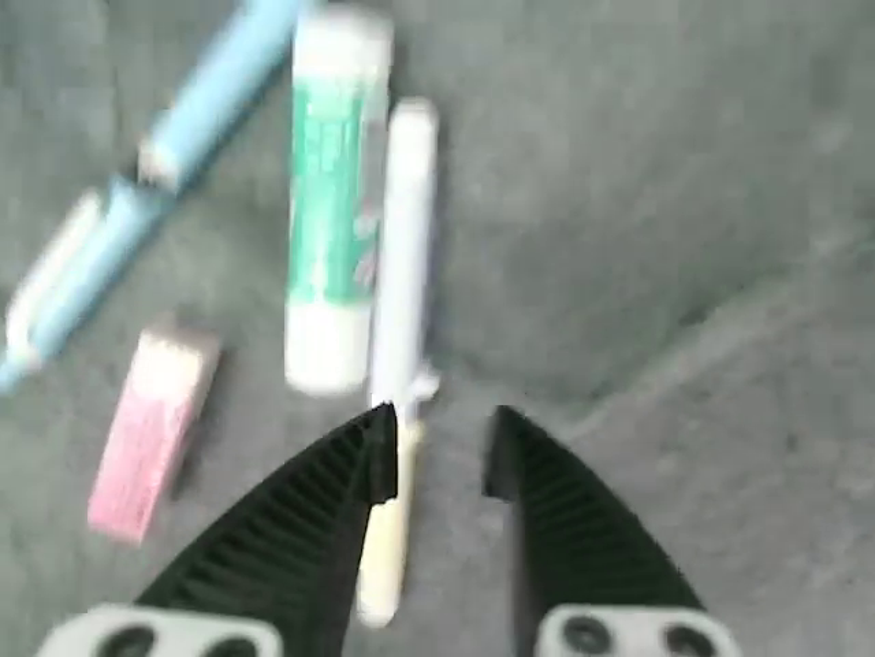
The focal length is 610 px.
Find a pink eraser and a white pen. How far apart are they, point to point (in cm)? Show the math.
Pink eraser: at (174, 362), depth ≈ 15.0 cm
White pen: at (402, 379), depth ≈ 15.8 cm
Offset in the image plane ≈ 5.5 cm
Depth offset = 15.8 - 15.0 = 0.8 cm
Total distance = √(offset in the image plane² + depth offset²) = √(5.5² + 0.8²) = 5.6 cm
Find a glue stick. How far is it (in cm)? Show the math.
Pixel: (342, 67)
Opposite edges: (291, 197), (381, 203)
Span in pixels = √((381 - 291)² + (203 - 197)²) = 90 px
Actual span ≈ 2.0 cm
Distance = focal length × actual span / span in pixels = 610 × 2.0 / 90 = 13.6 cm
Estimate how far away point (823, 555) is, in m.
0.183
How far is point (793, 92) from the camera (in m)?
0.144
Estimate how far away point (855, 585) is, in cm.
18.7
